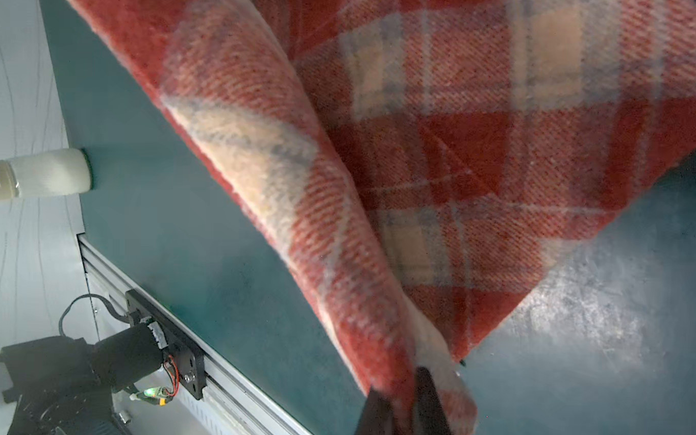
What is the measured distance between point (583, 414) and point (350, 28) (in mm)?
222

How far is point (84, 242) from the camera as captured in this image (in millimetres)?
692

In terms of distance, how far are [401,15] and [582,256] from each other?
5.42 inches

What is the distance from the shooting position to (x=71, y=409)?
0.434m

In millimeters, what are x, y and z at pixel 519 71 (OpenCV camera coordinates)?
(74, -59, 135)

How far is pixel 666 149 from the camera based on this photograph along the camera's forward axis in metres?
0.114

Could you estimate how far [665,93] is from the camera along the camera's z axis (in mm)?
106

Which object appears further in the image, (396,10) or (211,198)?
(211,198)

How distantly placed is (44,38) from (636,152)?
0.767 metres

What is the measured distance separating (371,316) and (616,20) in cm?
13.0

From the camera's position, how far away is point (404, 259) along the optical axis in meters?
0.196

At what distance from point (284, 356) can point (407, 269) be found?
187 mm

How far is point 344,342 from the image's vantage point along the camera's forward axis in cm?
9.3

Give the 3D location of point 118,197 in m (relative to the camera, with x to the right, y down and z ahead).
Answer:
(-0.315, -0.030, 0.530)

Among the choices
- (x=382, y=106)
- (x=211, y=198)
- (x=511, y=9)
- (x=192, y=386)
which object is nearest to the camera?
(x=511, y=9)

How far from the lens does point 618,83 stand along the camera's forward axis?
11.3 centimetres

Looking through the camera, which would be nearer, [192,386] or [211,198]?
[211,198]

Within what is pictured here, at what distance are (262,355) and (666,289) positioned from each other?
0.331 meters

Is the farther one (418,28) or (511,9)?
(418,28)

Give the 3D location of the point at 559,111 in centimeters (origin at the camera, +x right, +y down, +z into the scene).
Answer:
(8.8, -4.1, 13.0)

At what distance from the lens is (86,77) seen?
508 millimetres

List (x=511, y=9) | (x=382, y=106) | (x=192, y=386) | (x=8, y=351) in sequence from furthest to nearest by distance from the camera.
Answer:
1. (x=192, y=386)
2. (x=8, y=351)
3. (x=382, y=106)
4. (x=511, y=9)

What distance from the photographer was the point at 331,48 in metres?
0.190
